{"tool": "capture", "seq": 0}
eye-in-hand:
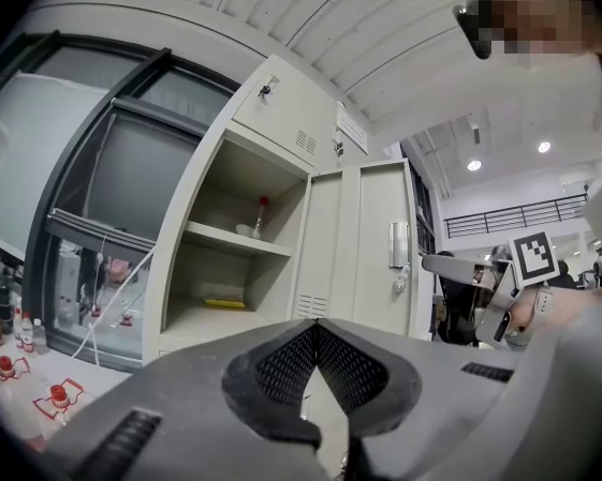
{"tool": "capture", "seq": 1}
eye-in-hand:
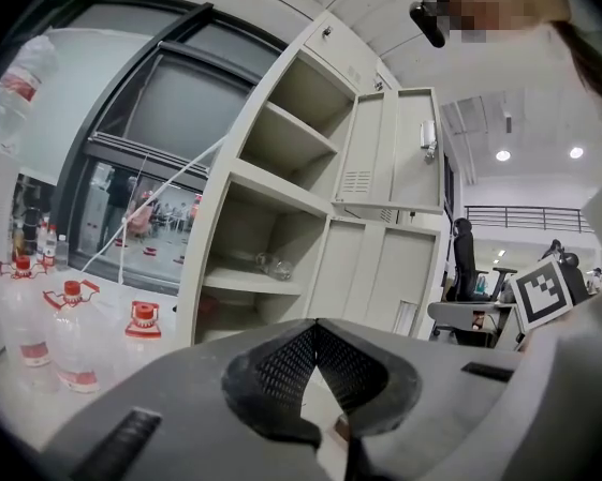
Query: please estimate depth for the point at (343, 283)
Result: roughly 356 mm
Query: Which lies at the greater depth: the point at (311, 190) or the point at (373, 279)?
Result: the point at (311, 190)
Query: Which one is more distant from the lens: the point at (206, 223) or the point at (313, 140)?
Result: the point at (313, 140)
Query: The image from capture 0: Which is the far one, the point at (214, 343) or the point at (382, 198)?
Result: the point at (382, 198)
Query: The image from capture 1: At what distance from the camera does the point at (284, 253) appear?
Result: roughly 586 mm
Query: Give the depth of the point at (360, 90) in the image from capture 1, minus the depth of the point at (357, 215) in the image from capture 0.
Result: 98 mm
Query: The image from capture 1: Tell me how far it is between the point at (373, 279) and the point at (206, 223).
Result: roughly 340 mm
